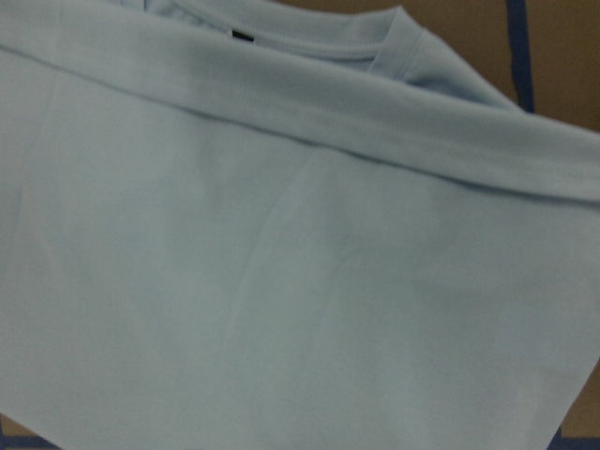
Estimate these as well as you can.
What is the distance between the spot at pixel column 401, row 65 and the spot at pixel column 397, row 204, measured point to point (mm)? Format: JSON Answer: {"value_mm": 80}
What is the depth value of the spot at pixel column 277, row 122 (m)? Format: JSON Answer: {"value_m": 0.264}
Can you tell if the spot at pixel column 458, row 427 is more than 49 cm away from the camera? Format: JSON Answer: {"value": false}
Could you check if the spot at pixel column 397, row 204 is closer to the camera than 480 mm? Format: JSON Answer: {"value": true}
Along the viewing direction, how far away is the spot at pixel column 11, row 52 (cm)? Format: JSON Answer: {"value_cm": 30.0}
